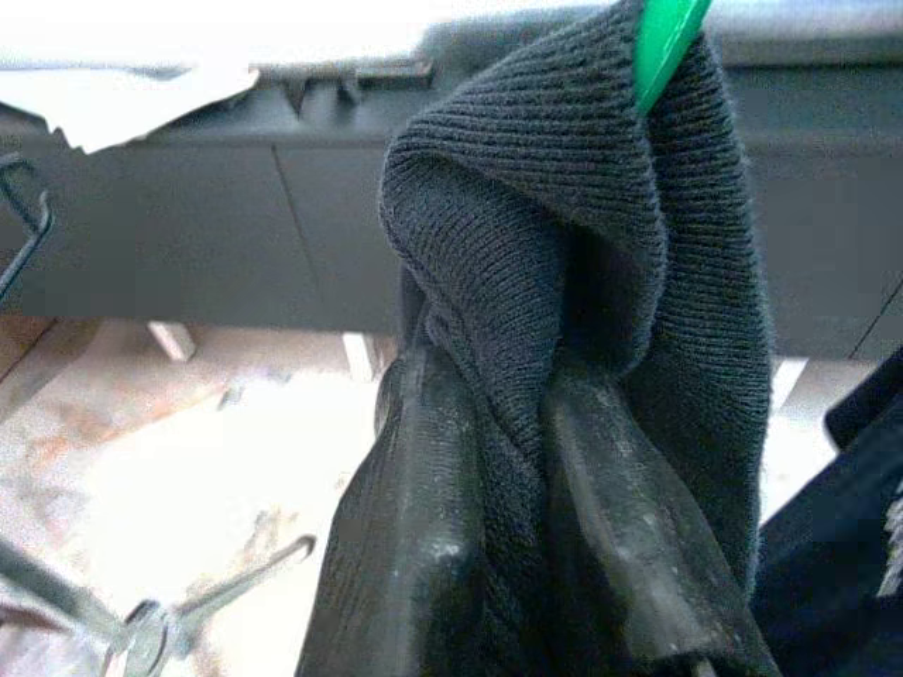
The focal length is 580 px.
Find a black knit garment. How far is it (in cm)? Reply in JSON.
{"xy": [553, 217], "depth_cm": 7.2}
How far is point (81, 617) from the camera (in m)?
0.468
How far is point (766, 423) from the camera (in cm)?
7.9
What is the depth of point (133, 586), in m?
0.836
